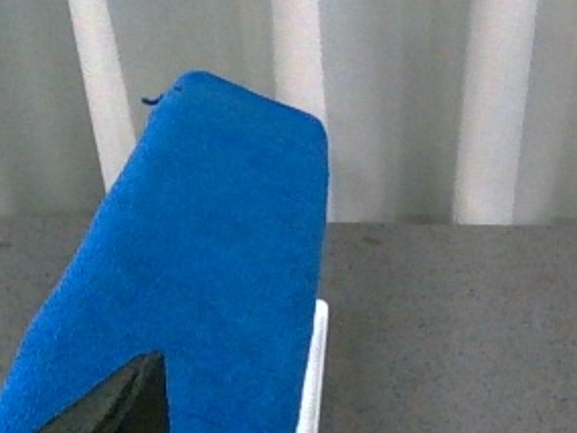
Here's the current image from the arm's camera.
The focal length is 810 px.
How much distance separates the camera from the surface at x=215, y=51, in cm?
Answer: ~66.2 centimeters
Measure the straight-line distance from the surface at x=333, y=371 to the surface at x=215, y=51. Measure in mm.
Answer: ~283 millimeters
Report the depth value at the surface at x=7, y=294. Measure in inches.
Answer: ~24.3 inches
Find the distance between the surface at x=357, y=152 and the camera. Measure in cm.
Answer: ~65.1 centimeters
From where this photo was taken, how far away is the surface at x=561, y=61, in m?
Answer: ~0.593 meters
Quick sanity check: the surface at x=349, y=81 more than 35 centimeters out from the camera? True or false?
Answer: true
